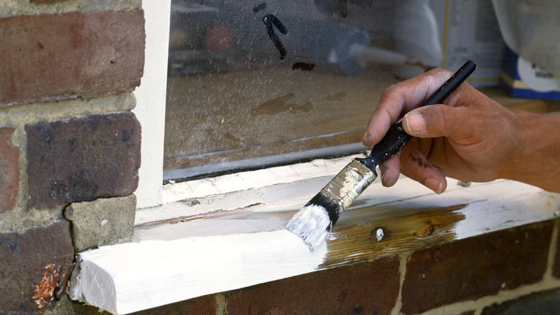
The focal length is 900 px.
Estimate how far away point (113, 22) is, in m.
0.686
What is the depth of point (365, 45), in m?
0.930
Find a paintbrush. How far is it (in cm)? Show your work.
Position in the image: (359, 174)
Edges: (299, 236), (472, 62)
Size in pixels = sqrt((472 - 299)**2 + (236 - 62)**2) = 245 px
True size ~ 20.8 cm
Depth = focal length * true size / size in pixels = 900 * 20.8 / 245 = 76.4 cm
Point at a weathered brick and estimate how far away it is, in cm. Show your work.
Position in the image: (82, 158)
Edges: (28, 175), (138, 142)
Size in pixels = sqrt((138 - 28)**2 + (175 - 142)**2) = 115 px
True size ~ 9.0 cm
Depth = focal length * true size / size in pixels = 900 * 9.0 / 115 = 70.4 cm
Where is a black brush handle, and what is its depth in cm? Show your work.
Position in the image: (398, 129)
Edges: (365, 165), (475, 63)
Size in pixels = sqrt((475 - 365)**2 + (165 - 63)**2) = 150 px
True size ~ 13.2 cm
Depth = focal length * true size / size in pixels = 900 * 13.2 / 150 = 79.2 cm
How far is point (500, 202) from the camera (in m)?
0.930
